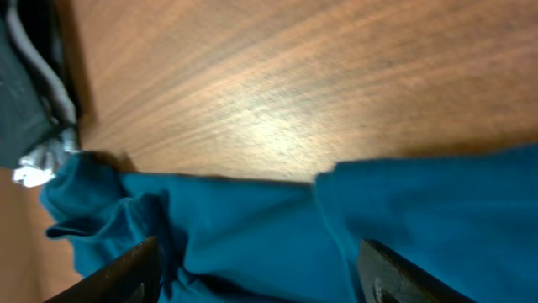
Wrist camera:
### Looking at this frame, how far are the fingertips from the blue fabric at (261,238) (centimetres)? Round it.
The fingertips are 9 centimeters from the blue fabric.

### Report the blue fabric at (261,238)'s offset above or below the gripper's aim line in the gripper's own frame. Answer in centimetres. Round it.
Move the gripper 6 centimeters down.

